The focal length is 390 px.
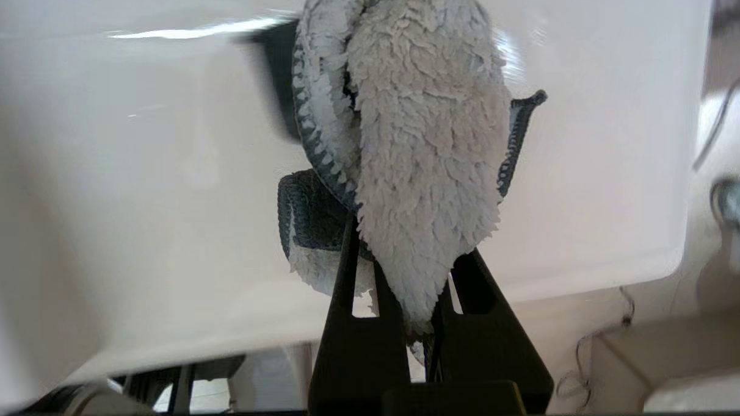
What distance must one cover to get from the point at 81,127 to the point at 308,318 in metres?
0.166

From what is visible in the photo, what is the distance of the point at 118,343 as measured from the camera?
0.249 m

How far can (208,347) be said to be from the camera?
25.3 centimetres

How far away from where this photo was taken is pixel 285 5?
0.195 m

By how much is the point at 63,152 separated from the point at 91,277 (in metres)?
0.076

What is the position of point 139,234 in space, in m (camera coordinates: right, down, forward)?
(-0.135, 0.015, 0.228)

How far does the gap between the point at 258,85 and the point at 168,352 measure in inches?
7.08

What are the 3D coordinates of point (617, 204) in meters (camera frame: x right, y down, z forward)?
(0.150, -0.002, 0.237)

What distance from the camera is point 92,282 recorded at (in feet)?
0.773

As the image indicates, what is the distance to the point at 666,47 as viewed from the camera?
0.212m

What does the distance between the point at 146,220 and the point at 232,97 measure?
88 millimetres

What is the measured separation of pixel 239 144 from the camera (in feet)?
0.706

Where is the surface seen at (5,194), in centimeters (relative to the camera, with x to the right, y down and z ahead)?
(-18.7, -0.7, 20.0)

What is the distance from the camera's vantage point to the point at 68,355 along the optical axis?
222 mm

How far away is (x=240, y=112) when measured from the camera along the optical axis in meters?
0.210

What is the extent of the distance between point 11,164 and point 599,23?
320 millimetres

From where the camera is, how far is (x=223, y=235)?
230 millimetres

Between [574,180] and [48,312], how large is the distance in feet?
1.007
